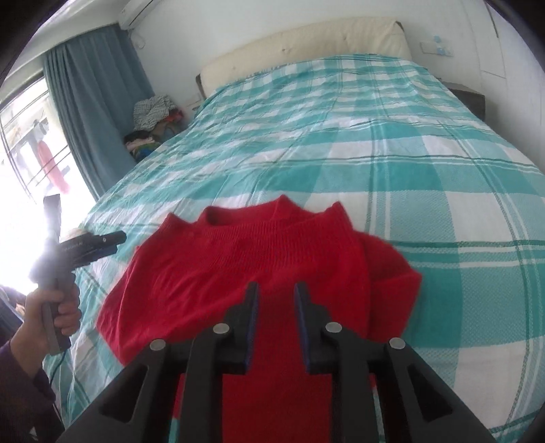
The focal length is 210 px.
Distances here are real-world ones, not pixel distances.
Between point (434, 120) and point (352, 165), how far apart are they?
0.290 m

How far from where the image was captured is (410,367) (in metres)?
0.052

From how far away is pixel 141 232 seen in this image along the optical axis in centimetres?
37.8

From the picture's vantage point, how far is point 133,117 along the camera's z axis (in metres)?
1.623

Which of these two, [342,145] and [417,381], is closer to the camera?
[417,381]

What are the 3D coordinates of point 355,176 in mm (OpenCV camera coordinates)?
(111, -80, 267)

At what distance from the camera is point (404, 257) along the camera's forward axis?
0.536 feet

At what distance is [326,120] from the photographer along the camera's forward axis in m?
0.498

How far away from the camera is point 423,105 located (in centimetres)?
40.6

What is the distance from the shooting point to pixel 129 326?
20.0 cm

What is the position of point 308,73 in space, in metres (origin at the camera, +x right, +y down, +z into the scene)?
(0.192, -0.908, 0.920)

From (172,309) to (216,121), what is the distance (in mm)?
1162

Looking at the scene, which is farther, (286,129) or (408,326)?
(286,129)

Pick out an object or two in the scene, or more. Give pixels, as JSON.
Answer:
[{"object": "cream headboard", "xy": [307, 48]}, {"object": "blue curtain", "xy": [95, 102]}]

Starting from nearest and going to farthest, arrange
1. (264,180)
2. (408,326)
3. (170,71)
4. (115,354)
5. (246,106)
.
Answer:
(408,326), (115,354), (264,180), (246,106), (170,71)

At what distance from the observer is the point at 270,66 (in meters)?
1.070

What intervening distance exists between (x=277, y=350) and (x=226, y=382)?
0.164ft

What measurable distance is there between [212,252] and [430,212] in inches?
10.18
